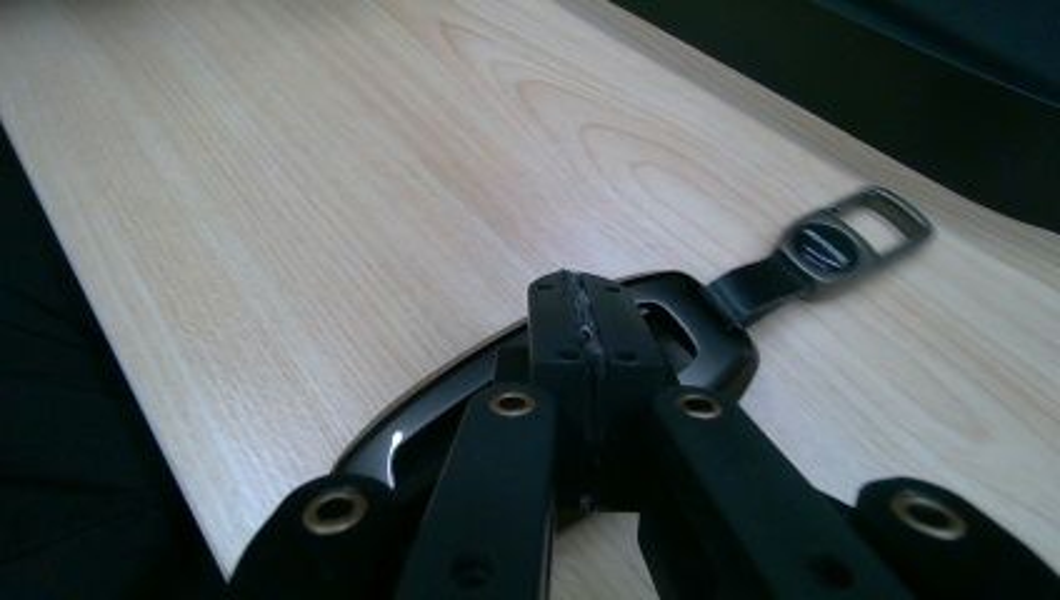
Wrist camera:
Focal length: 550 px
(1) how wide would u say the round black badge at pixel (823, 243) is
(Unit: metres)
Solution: Something like 0.015 metres.
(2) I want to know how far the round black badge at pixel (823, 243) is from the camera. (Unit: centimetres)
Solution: I'd estimate 13.5 centimetres.
